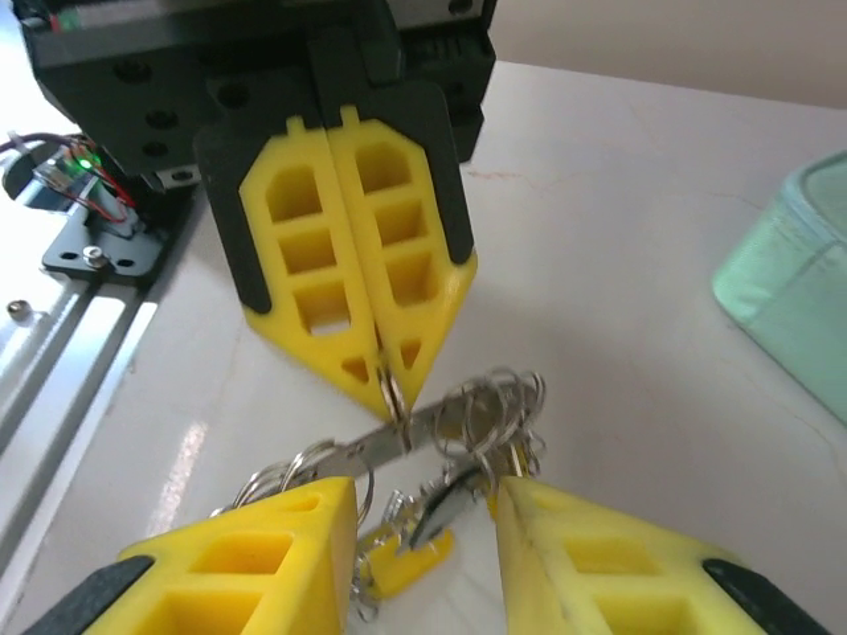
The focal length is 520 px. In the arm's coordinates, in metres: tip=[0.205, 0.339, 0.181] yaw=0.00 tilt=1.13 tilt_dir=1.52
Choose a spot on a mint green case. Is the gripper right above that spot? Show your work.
Mint green case: pixel (781, 285)
Spot straight below the gripper: (379, 625)
Offset right in the picture ≈ 0.232 m
Offset up in the picture ≈ 0.180 m
Picture right, in the arm's axes = (cos(yaw), sin(yaw)) = (cos(0.00), sin(0.00)) = (1.000, 0.000)
Picture up, in the arm's axes = (-sin(yaw), cos(yaw)) = (0.000, 1.000)
Move = offset right * picture right + offset up * picture up = 0.232 * (1.000, 0.000) + 0.180 * (0.000, 1.000) = (0.232, 0.180) m
Goal = tip + move = (0.205, 0.339) + (0.232, 0.180) = (0.437, 0.519) m
Distance to move = sqrt(0.232^2 + 0.180^2) = 0.294 m
Lined up (within 0.02 m)? 0.294 >= 0.02, so no
